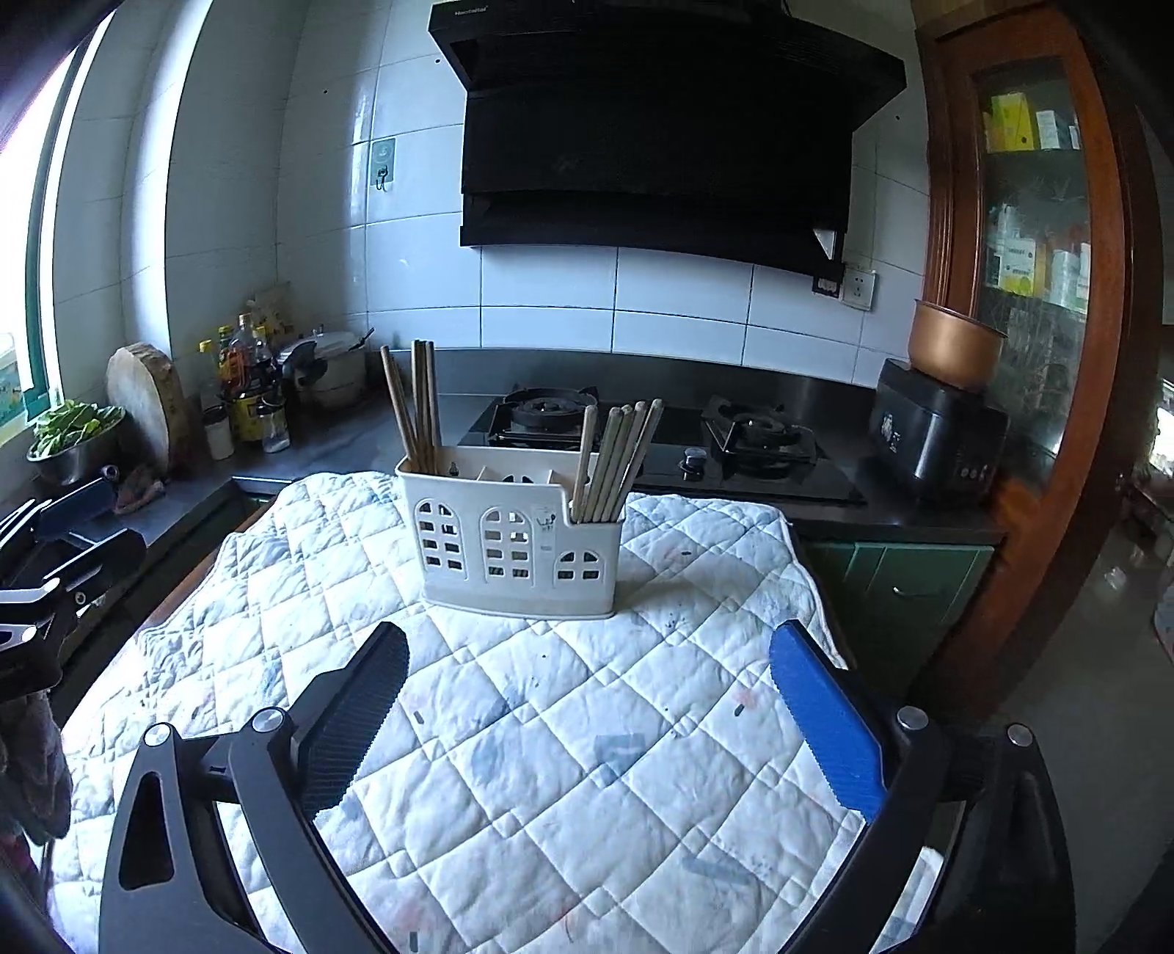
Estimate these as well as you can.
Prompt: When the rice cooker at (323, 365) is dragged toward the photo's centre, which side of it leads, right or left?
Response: right

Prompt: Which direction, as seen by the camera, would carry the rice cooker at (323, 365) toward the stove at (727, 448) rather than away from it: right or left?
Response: right

